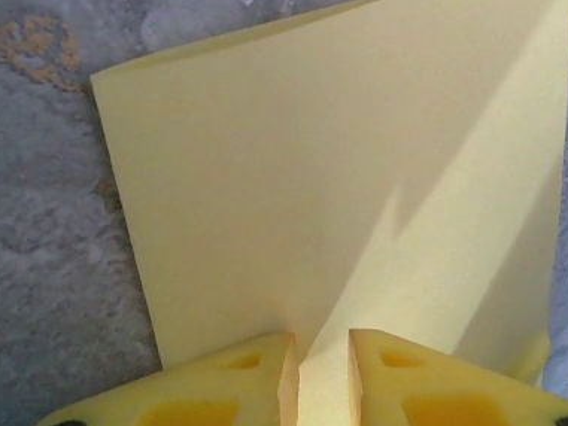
Tell me how the hand must move, in its own frame, to be at the yellow paper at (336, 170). (in cm) Just the number. Use signs: + is right and up and forward.
0.3, 3.0, 0.8
